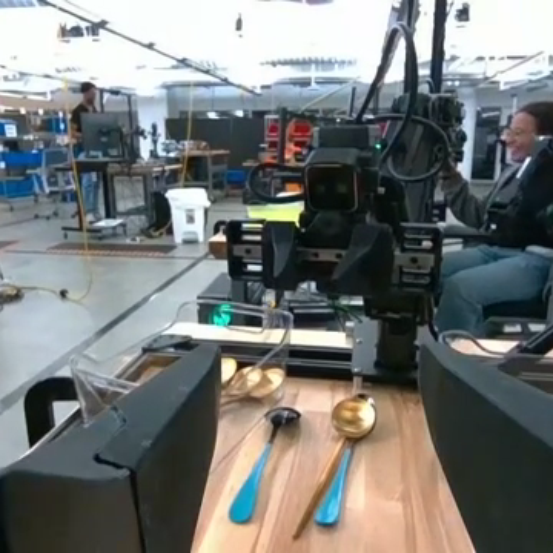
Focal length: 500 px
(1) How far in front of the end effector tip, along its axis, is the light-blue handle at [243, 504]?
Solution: 264mm
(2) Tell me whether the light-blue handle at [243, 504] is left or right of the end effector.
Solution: left
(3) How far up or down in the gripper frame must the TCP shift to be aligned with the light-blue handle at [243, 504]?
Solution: 296mm down
